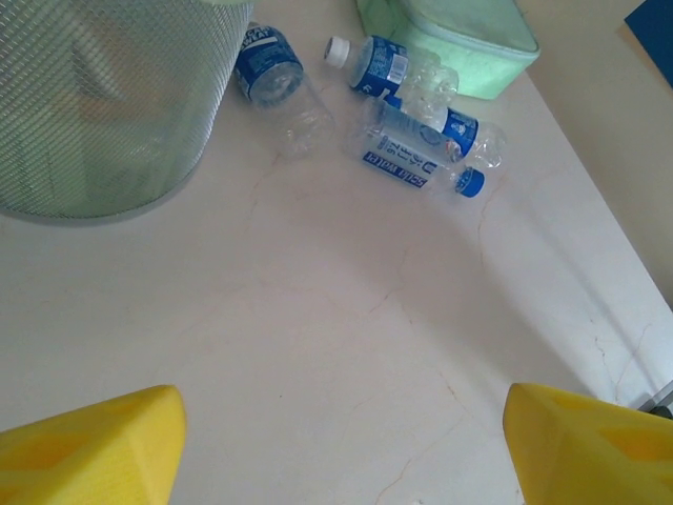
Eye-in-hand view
Determine the axial distance between the fingertips and the blue cap at (470, 183). Counting only the direction the gripper points, the blue cap at (470, 183) is ahead of the jaw tips by 0.389 m.
Depth estimate for the Pocari Sweat bottle at (274, 81), please. In this image, the depth of the Pocari Sweat bottle at (274, 81) is roughly 0.392 m.
Gripper aimed at the blue label at (384, 76), within 0.05 m? (Y/N) N.
how far till the fingertips are even with the blue label at (384, 76) The approach depth from the fingertips to the blue label at (384, 76) is about 0.439 m.
Test item: indicate whether the Pocari Sweat bottle at (274, 81) is located left or right of the gripper. With respect to the fingers, the Pocari Sweat bottle at (274, 81) is located on the left.
The blue cap at (470, 183), relative to the gripper: left side or right side? Aligning the TCP with the blue cap at (470, 183) requires a shift to the right.
